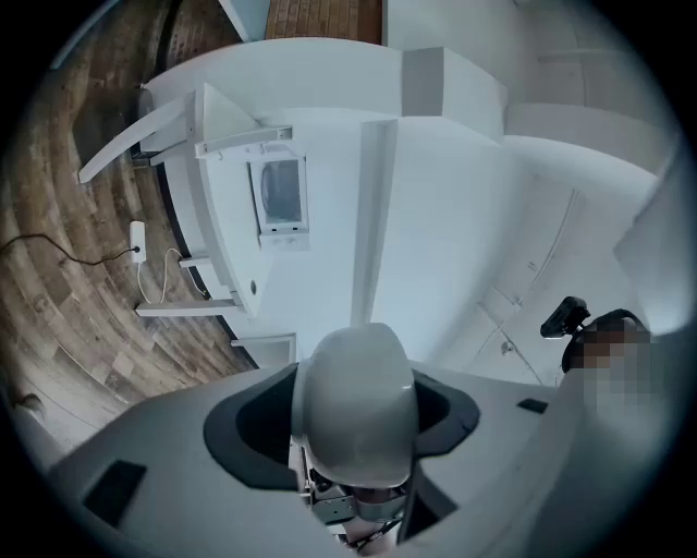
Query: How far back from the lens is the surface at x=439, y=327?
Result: around 185.1 centimetres
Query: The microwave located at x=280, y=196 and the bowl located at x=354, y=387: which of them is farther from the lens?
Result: the microwave
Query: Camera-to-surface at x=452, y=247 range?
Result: around 116.5 centimetres
